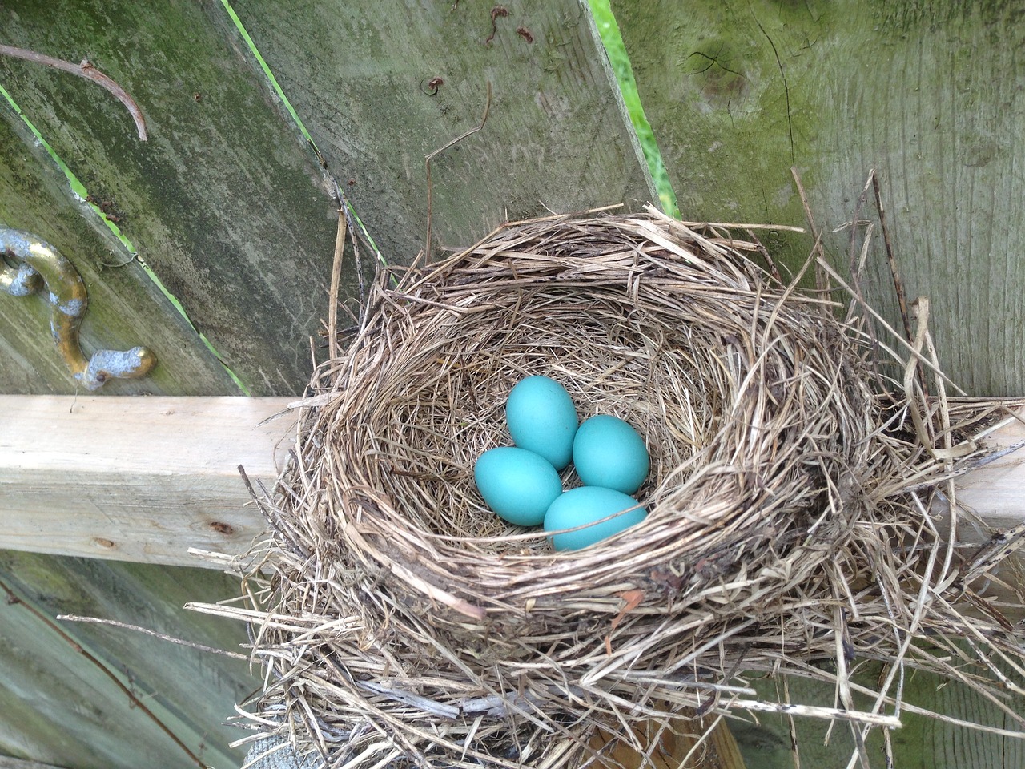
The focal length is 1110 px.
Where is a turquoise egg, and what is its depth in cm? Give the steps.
Location: (589, 513)
Edge pixels: (544, 526), (643, 508)
Span in the image = √((643 - 544)² + (526 - 508)²) = 101 px
Real span ≈ 2.8 cm
Depth = focal length × real span / span in the image = 1110 × 2.8 / 101 = 30.8 cm
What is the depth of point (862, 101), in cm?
26.5
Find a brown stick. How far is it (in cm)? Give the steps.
Location: (428, 172)
Edge pixels: (424, 259), (489, 80)
Span in the image = √((489 - 424)² + (259 - 80)²) = 190 px
Real span ≈ 5.0 cm
Depth = focal length × real span / span in the image = 1110 × 5.0 / 190 = 29.2 cm
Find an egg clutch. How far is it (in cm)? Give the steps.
Location: (552, 454)
Edge pixels: (506, 424), (641, 520)
Span in the image = √((641 - 506)² + (520 - 424)²) = 166 px
Real span ≈ 5.0 cm
Depth = focal length × real span / span in the image = 1110 × 5.0 / 166 = 33.4 cm
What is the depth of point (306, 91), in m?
0.302
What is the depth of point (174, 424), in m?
0.371
